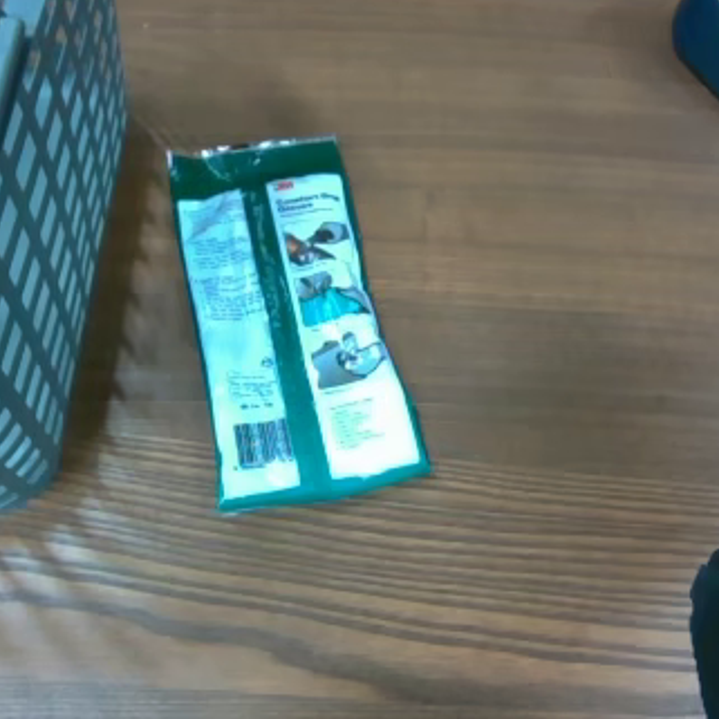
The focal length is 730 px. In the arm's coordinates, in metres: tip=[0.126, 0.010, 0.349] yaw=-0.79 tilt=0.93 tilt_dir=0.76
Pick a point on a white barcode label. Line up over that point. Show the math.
White barcode label: at (260, 437)
Where the gripper would land: (295, 684)
Error right in the image: about -0.025 m
Error up in the image: about 0.146 m
Image right, in the arm's axes = (cos(yaw), sin(yaw)) = (cos(-0.79), sin(-0.79)) = (0.704, -0.710)
Image up, in the arm's axes = (-sin(yaw), cos(yaw)) = (0.710, 0.704)
Move = error right * image right + error up * image up = -0.025 * (0.704, -0.710) + 0.146 * (0.710, 0.704) = (0.086, 0.121) m
Goal = tip + move = (0.126, 0.010) + (0.086, 0.121) = (0.212, 0.131) m
Distance to move = sqrt(0.086^2 + 0.121^2) = 0.148 m
Lined up before moving (within 0.02 m)? 0.148 >= 0.02, so no
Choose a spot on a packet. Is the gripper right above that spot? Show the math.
Packet: at (310, 406)
Where the gripper would land: (295, 684)
Error right in the image: about 0.007 m
Error up in the image: about 0.168 m
Image right, in the arm's axes = (cos(yaw), sin(yaw)) = (cos(-0.79), sin(-0.79)) = (0.704, -0.710)
Image up, in the arm's axes = (-sin(yaw), cos(yaw)) = (0.710, 0.704)
Move = error right * image right + error up * image up = 0.007 * (0.704, -0.710) + 0.168 * (0.710, 0.704) = (0.124, 0.113) m
Goal = tip + move = (0.126, 0.010) + (0.124, 0.113) = (0.250, 0.123) m
Distance to move = sqrt(0.124^2 + 0.113^2) = 0.168 m
Lined up (within 0.02 m)? 0.168 >= 0.02, so no
